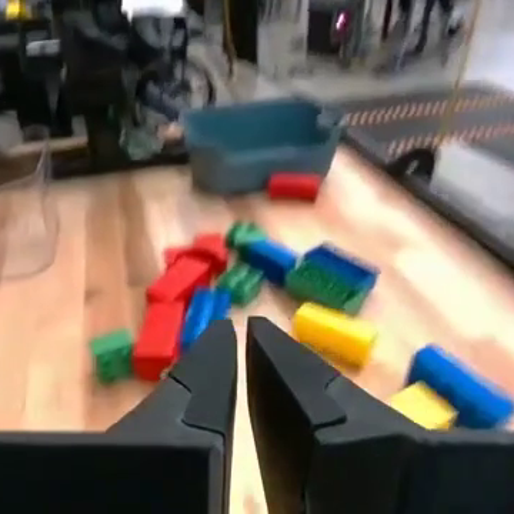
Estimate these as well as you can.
**Reading the picture as a north-up map, is the red block at (154,351) further north than the blue block at (266,256)?**
no

**If you slide a card upward over the picture from the bottom, which of the blue block at (266,256) or the yellow block at (336,334) disappears later?**
the blue block

**Tapping the red block at (154,351) on its left edge sends it which way, away from the centre or toward the centre of the image?**
toward the centre

**If the red block at (154,351) is to end up where the blue block at (266,256) is now, must it go right or left in the camera view?**
right

**If a crop mistakenly cut the yellow block at (336,334) out of the photo, which half was kept, right or left?**
left

**Which side edge, left or right, could the yellow block at (336,334) reach only after the longer sideways trip?**
left

